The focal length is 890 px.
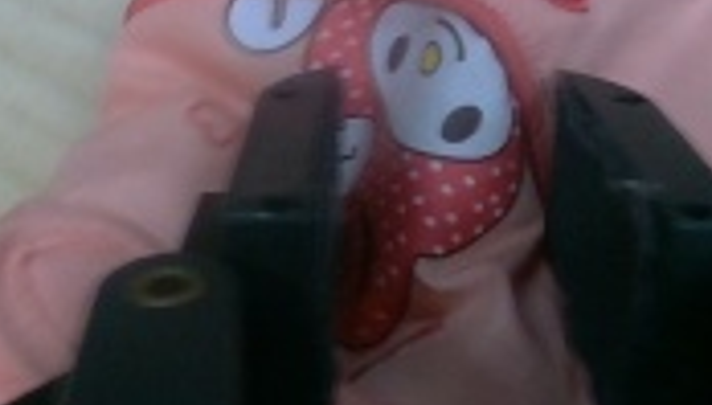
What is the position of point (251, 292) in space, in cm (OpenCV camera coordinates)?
(-0.9, 0.8, 7.7)

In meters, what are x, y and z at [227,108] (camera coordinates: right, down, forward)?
(-0.016, -0.012, 0.109)

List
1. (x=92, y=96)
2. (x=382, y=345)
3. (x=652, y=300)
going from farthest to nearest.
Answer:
(x=92, y=96) > (x=382, y=345) > (x=652, y=300)

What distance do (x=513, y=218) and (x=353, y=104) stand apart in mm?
23

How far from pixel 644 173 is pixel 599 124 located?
12 millimetres

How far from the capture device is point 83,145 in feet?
0.361

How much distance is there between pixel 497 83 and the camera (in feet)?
0.352

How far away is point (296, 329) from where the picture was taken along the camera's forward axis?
0.077 m

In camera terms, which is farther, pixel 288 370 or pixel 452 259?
pixel 452 259

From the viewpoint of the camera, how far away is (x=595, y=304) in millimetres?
87

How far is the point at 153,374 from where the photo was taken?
62 mm

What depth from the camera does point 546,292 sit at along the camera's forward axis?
0.102m

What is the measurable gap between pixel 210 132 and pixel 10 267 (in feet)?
0.088

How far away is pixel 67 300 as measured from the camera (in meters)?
0.096

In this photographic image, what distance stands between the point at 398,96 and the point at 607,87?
24 millimetres

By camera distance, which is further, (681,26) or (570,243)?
(681,26)

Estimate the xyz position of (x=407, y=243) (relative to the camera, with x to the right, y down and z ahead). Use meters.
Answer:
(0.006, 0.004, 0.101)

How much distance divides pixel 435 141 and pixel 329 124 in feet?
0.057

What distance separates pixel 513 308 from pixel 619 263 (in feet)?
0.070

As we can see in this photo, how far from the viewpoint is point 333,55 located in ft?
0.359

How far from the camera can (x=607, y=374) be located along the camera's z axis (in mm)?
84

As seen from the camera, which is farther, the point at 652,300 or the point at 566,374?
the point at 566,374

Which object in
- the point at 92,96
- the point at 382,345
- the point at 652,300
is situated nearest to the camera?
the point at 652,300
